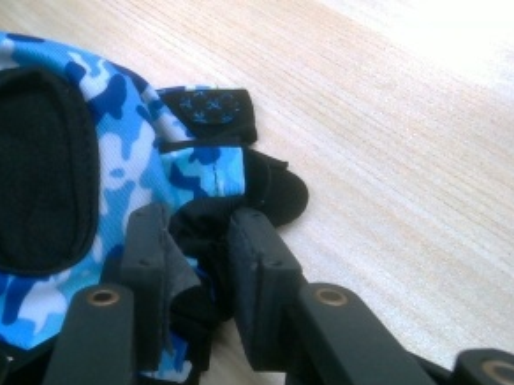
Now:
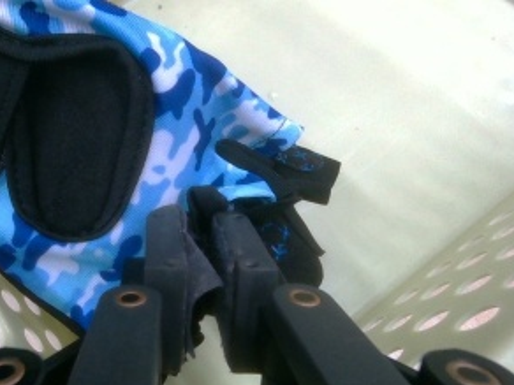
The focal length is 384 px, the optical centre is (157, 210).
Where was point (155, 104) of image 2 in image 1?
moved
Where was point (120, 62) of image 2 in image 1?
moved
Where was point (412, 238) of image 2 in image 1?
out of view
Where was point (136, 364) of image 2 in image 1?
on the gripper
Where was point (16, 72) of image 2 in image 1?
moved
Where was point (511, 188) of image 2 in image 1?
out of view
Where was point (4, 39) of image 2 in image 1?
moved
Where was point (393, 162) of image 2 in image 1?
out of view
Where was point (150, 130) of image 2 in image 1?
moved
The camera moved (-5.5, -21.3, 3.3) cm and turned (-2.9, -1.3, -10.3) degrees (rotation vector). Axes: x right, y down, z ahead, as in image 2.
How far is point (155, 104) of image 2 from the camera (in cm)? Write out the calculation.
Match in image 1: it moved, so can't triangulate
Depth by eye ≈ 8.2 cm
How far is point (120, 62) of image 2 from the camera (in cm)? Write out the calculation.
Match in image 1: it moved, so can't triangulate
Depth by eye ≈ 7.8 cm
